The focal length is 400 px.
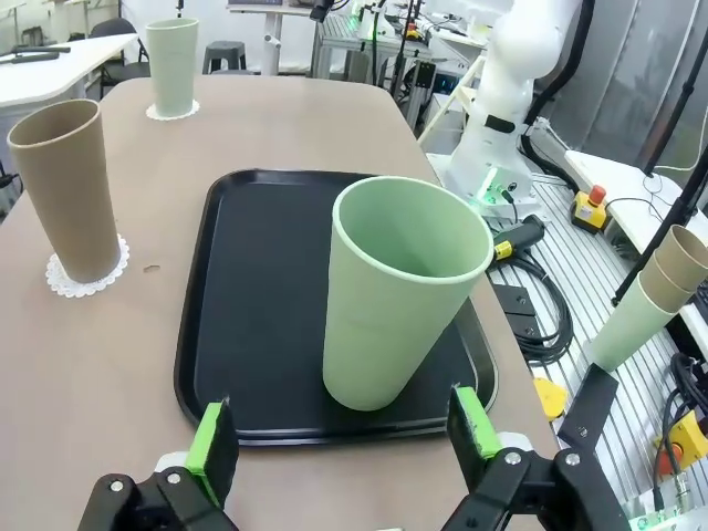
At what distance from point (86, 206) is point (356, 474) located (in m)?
0.302

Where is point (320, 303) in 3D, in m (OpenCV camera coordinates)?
(-0.024, 0.028, 0.374)

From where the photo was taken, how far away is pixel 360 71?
1899 millimetres

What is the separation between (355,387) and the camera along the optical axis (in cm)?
27.1

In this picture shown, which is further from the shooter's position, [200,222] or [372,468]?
[200,222]

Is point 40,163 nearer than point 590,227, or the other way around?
point 40,163

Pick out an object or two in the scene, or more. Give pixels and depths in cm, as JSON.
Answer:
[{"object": "mint cup", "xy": [398, 292], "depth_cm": 19.0}]

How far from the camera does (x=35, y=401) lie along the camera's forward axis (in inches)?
9.97

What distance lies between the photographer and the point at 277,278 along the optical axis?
0.388 metres

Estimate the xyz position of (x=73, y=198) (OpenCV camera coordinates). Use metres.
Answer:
(-0.219, -0.061, 0.266)

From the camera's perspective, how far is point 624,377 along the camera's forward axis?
0.535 m

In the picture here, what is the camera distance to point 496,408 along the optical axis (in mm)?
319

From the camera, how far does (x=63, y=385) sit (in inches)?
10.63

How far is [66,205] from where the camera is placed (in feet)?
0.867

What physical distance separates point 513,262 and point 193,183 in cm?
53.7

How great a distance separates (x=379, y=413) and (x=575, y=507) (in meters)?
0.233

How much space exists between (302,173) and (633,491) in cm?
63.6

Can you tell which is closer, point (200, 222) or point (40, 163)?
point (40, 163)
